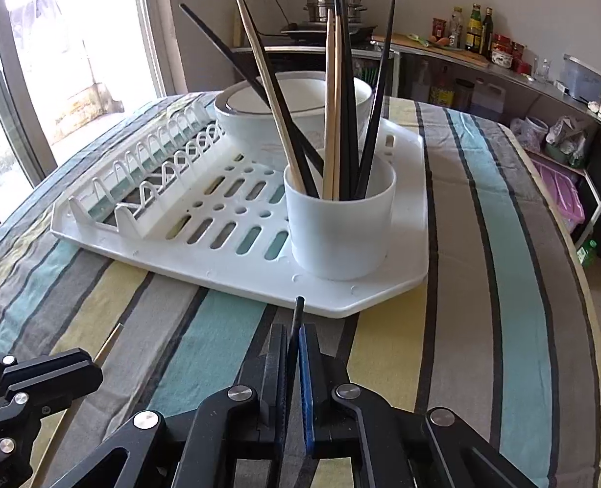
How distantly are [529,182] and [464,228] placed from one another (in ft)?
0.548

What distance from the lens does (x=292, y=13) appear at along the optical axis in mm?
1308

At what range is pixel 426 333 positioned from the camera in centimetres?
17.4

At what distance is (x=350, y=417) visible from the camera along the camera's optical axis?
2.85 inches

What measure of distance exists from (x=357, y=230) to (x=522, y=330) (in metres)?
0.145

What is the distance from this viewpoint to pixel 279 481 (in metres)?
0.116

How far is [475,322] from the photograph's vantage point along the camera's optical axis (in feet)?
0.576

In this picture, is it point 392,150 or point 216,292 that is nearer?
point 216,292

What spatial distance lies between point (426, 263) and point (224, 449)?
0.546ft

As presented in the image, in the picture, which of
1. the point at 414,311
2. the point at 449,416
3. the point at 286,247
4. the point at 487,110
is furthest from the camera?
the point at 487,110

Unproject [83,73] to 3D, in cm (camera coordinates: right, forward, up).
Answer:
(-244.4, 235.9, 199.8)

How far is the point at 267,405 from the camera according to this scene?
7.6cm

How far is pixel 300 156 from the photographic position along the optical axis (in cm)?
18.3

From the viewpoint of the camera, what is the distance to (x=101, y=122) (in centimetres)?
272.9

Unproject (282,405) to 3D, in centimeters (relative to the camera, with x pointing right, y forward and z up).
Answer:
(-0.5, 7.7, -4.5)

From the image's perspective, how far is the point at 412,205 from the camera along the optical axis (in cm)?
23.9

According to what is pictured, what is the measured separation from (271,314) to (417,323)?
94 mm

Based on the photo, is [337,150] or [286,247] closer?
[337,150]

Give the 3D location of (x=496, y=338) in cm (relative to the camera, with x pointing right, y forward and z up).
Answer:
(13.3, 16.5, -6.2)

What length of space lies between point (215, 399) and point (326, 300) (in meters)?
0.110

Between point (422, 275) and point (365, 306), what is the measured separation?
4.4 cm

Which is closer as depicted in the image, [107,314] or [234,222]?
[107,314]

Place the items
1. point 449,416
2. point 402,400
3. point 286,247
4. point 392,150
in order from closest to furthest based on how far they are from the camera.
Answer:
point 449,416 → point 402,400 → point 286,247 → point 392,150
